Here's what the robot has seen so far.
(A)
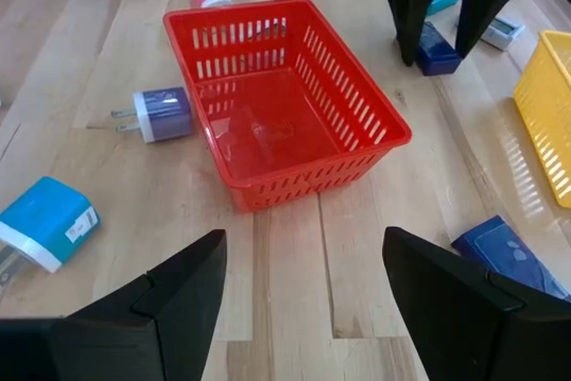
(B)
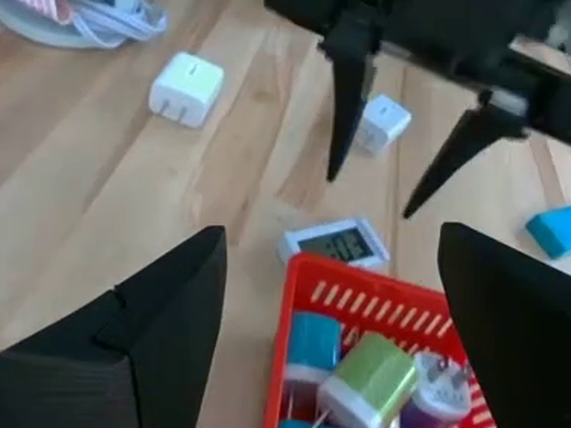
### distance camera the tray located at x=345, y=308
approximately 9.8 inches

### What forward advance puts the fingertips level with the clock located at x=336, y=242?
approximately 6.8 inches

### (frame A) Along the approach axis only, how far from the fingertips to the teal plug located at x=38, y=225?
approximately 2.3 inches

